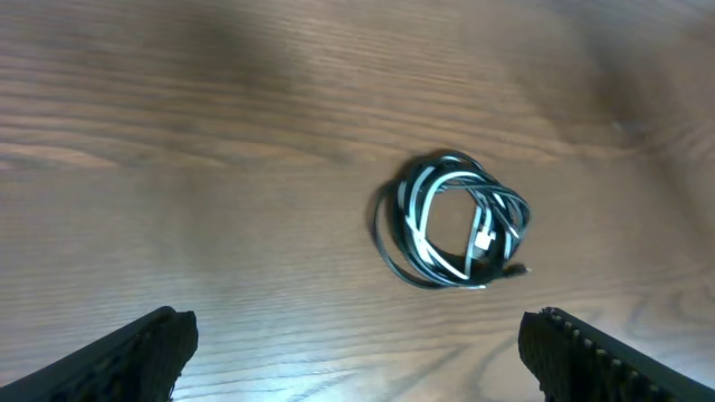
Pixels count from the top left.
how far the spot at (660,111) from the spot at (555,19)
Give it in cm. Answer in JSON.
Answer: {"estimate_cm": 21.6}
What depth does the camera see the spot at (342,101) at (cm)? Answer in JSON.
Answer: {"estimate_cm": 33.3}
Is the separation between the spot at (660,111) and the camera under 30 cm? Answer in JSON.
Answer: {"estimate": false}
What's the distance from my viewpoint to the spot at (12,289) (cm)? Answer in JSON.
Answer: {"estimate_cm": 23.2}
